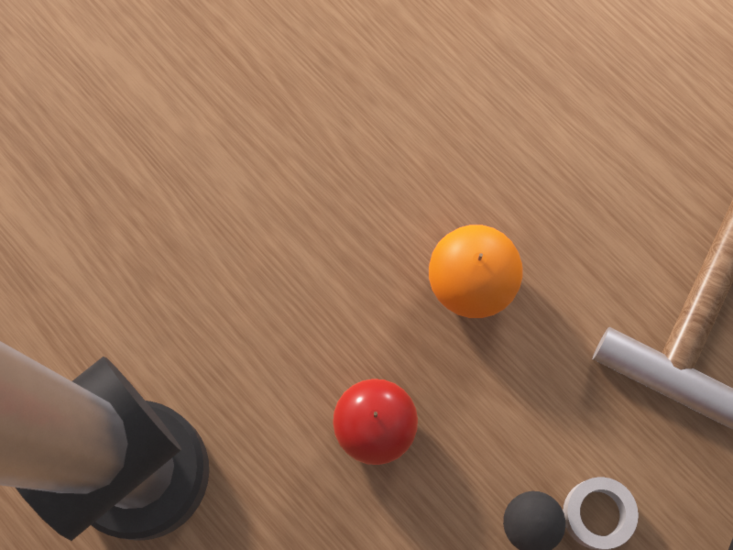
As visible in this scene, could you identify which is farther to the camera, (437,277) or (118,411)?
(437,277)

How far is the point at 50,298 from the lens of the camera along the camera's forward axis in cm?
80.2

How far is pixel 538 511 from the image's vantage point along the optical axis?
2.346 ft

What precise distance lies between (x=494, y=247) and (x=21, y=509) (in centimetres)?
38.6

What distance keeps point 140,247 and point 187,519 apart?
0.686 feet

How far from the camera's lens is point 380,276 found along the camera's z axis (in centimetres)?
80.5

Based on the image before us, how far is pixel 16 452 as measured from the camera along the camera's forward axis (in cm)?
40.4

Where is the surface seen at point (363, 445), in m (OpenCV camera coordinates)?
(-0.002, 0.117, 0.722)

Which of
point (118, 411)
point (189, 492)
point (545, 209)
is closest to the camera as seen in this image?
point (118, 411)

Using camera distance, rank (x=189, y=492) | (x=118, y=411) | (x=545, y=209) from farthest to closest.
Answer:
(x=545, y=209) > (x=189, y=492) > (x=118, y=411)

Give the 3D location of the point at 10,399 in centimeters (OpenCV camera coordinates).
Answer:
(-12.6, 4.4, 37.4)

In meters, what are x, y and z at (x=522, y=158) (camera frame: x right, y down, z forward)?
(0.123, -0.092, 0.831)

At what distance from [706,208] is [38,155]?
1.718ft

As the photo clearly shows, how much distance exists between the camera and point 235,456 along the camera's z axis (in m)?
0.769

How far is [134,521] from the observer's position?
722mm

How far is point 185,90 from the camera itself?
2.787 feet

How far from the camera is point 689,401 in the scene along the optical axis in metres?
0.757

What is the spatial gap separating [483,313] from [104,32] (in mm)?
388

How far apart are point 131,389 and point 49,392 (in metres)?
0.196

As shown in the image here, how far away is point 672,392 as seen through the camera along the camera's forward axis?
759 millimetres

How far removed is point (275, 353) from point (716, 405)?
32.0 centimetres

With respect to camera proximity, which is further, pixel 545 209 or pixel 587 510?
pixel 545 209
